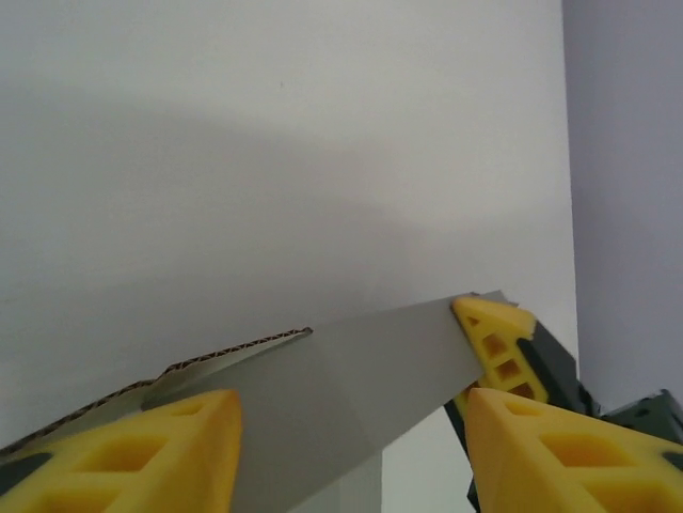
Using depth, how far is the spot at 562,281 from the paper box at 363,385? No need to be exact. 0.56 m
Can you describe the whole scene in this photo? Yellow gripper fingers with cut-out openings reach in from the lower part of the view, and another yellow and black gripper is at the right. Between them is a grey piece of cardboard with a torn-looking edge. Behind it is a plain, pale surface, with a lavender-grey area along the right side.
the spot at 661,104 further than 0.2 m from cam Yes
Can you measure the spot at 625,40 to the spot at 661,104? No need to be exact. 0.10 m
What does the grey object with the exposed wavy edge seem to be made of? Corrugated cardboard.
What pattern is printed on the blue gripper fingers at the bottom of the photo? The gripper fingers at the bottom are yellow, not blue, and they have cut-out openings rather than a visible printed pattern.
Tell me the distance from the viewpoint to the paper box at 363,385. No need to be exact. 0.13 m
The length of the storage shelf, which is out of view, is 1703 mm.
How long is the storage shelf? The storage shelf is 1703 mm long.
